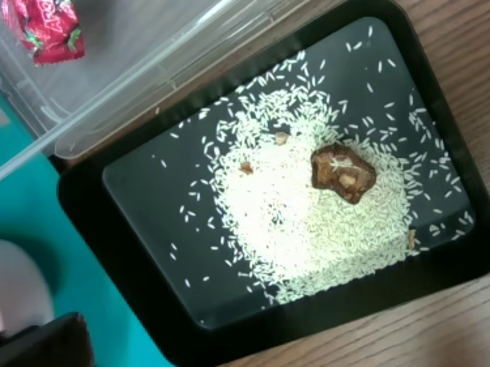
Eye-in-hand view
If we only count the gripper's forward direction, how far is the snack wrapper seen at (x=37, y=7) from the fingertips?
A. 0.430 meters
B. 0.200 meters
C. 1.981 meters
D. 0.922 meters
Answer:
B
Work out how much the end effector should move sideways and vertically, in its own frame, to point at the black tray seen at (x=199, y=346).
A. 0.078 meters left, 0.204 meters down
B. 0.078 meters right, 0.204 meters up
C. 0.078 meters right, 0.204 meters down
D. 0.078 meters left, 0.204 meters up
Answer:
A
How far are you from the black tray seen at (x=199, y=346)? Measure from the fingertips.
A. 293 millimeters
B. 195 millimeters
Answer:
A
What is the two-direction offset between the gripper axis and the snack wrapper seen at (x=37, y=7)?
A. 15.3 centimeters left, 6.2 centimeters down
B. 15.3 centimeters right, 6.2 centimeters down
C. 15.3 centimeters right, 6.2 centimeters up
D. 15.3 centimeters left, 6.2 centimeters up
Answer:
D
